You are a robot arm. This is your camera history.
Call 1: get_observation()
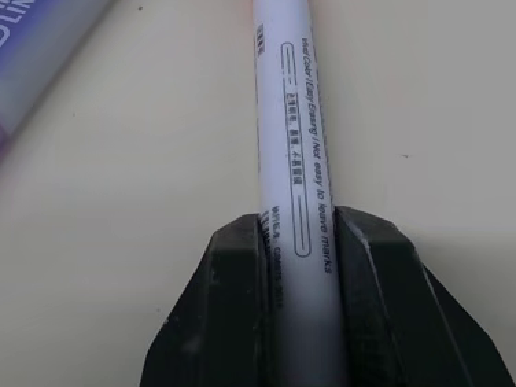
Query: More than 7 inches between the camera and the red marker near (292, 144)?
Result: no
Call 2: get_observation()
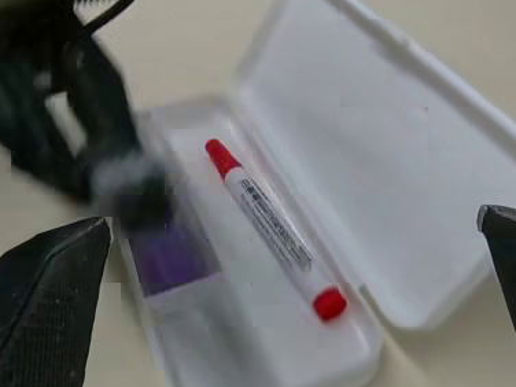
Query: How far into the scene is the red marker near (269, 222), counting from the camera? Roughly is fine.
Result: 10 inches
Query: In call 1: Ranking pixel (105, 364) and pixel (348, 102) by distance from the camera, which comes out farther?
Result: pixel (348, 102)
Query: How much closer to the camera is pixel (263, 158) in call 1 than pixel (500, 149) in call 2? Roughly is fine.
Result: 3 inches
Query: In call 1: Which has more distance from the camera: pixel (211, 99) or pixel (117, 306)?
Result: pixel (211, 99)
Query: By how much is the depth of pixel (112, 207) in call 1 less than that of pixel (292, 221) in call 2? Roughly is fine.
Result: 6 inches
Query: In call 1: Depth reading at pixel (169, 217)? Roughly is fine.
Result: 4 inches
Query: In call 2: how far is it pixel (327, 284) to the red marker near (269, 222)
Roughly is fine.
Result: 2 inches
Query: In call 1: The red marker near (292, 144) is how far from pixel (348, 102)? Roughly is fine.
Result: 1 inch
